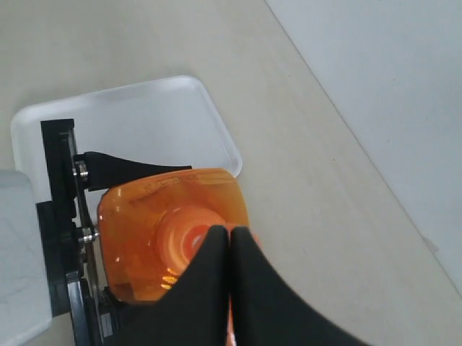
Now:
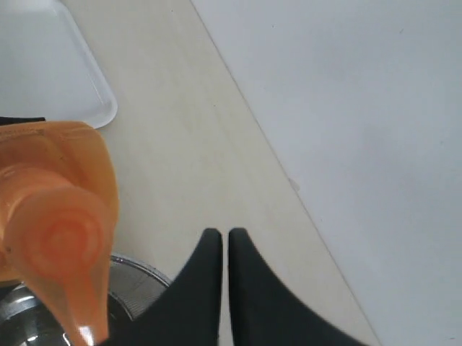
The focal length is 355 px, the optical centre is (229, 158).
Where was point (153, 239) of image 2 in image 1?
hidden
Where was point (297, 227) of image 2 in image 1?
[438, 293]
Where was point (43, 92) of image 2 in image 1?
[183, 152]
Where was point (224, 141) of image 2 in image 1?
[345, 195]
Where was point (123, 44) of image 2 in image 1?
[247, 108]
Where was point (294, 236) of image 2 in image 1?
[435, 304]
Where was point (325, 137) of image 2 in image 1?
out of view
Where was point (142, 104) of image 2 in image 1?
[264, 160]
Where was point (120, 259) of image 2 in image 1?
hidden
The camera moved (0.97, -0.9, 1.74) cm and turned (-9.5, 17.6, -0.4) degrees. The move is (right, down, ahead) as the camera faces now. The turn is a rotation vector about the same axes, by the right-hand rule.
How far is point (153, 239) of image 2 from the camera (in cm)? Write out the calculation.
In image 1: hidden, so can't triangulate
Depth by eye: about 39.1 cm
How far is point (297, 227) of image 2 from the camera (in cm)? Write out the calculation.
In image 1: (438, 293)
Lens distortion: small
With the camera's turn undone = (438, 293) rotated by (9.5, -17.6, 0.4) degrees = (304, 218)
Disparity in y = 218 - 227 = -9 px, too small to triangulate
Depth by eye: about 47.8 cm
